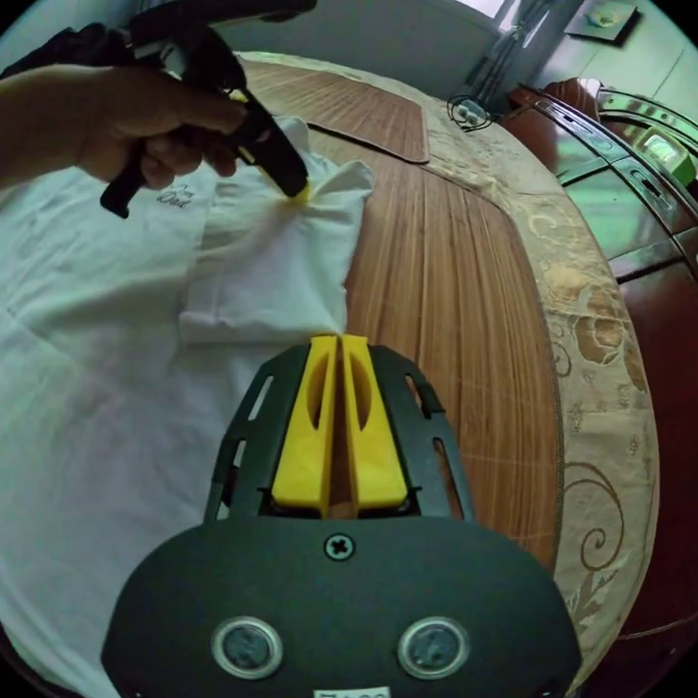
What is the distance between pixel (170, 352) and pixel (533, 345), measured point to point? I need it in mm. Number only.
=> 344
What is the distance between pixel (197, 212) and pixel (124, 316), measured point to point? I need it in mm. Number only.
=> 113
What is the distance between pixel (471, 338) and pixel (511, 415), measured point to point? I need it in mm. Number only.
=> 81
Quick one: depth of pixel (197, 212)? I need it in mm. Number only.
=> 187
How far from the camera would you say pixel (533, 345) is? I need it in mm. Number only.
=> 251
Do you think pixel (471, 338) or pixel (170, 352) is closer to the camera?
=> pixel (170, 352)
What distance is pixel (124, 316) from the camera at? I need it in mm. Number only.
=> 138
